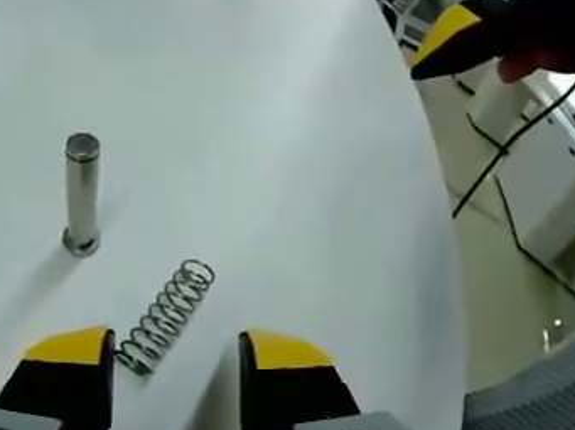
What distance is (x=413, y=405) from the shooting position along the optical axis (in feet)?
0.52

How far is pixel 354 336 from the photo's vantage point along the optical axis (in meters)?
0.17

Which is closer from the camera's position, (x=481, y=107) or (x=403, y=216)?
(x=403, y=216)

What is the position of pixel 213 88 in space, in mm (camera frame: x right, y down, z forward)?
(-54, -97, 256)

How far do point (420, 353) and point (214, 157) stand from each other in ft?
0.55

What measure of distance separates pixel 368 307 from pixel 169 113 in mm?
170

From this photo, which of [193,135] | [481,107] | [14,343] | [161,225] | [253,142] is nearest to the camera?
[14,343]

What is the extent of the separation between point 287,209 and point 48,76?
0.18 metres

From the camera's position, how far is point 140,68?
23.8 centimetres

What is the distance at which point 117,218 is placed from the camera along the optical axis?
0.500ft

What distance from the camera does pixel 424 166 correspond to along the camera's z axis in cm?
32.2

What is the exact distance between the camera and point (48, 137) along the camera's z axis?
0.16 meters

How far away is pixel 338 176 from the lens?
248mm

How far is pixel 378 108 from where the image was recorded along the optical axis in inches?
14.23

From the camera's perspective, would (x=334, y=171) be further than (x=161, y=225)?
Yes

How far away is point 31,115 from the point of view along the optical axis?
0.16 metres

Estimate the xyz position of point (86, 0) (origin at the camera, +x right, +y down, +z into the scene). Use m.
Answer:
(-0.203, -0.231, 0.287)

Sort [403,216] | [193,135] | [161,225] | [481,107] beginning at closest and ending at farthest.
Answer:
[161,225] → [193,135] → [403,216] → [481,107]

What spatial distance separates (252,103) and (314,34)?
263mm

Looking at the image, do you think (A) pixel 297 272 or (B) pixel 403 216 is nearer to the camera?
(A) pixel 297 272

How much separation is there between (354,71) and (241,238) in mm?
315

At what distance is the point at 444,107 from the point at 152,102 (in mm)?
3588

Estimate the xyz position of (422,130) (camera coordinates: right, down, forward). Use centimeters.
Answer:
(15.8, -8.8, 37.9)
